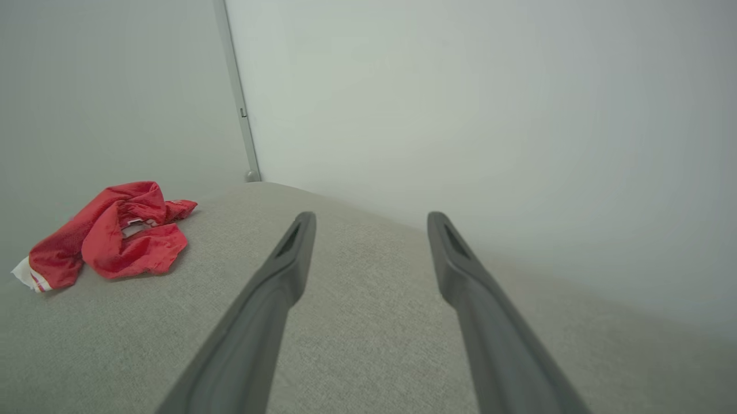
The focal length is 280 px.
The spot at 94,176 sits 25.2 inches from the camera.
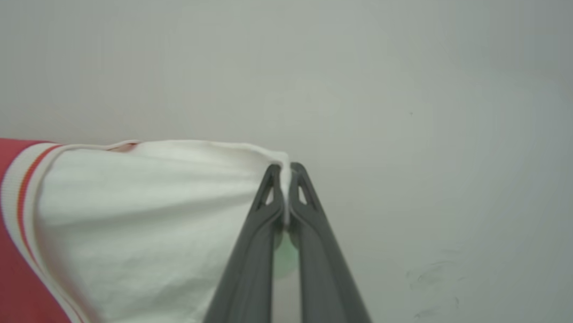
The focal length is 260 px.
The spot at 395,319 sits 19.1 inches from the camera.
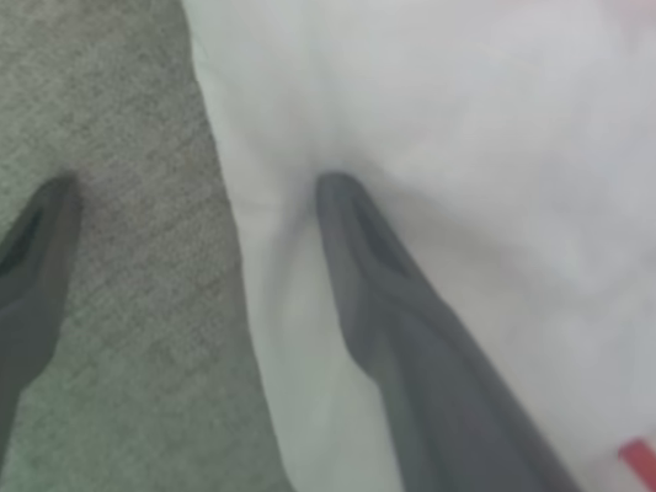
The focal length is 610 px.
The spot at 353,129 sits 3.8 inches from the camera.
